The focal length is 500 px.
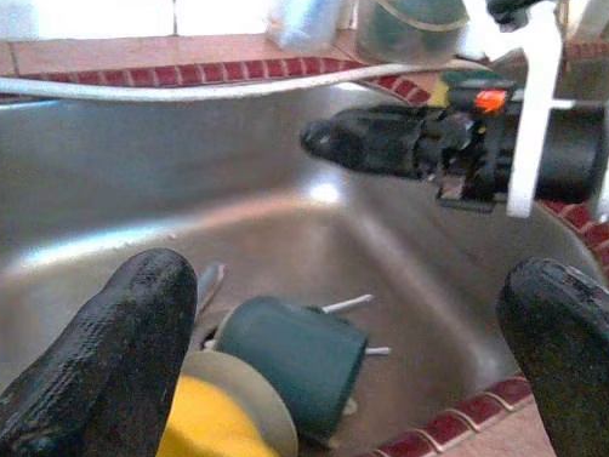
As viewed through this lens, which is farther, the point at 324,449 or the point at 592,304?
the point at 324,449

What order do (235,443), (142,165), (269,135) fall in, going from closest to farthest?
(235,443) < (142,165) < (269,135)

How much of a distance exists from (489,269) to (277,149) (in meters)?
0.218

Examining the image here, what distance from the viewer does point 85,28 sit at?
0.403 meters

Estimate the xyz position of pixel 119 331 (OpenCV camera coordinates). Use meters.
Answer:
(-0.027, 0.015, 0.071)

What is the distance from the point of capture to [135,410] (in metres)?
0.073

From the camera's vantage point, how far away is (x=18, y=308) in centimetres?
37.3

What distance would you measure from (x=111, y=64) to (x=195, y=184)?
119 millimetres

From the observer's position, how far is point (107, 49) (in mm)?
401

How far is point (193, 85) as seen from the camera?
0.390m

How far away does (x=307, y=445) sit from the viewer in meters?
0.334

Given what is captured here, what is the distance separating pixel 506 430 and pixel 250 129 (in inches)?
12.77

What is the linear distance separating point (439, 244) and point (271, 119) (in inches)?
7.31

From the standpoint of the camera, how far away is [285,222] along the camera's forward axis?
50.0 cm

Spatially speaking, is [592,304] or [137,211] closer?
[592,304]

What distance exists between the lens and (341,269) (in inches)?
18.41

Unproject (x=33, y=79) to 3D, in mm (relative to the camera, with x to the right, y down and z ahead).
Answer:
(-188, -104, 346)

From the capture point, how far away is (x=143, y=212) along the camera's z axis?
1.428ft

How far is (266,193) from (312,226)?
0.057 m

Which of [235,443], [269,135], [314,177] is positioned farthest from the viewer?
[314,177]

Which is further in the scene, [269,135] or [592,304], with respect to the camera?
[269,135]

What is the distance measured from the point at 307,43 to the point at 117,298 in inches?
16.06

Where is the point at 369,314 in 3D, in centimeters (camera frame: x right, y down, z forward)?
(5.7, 7.6, 42.9)
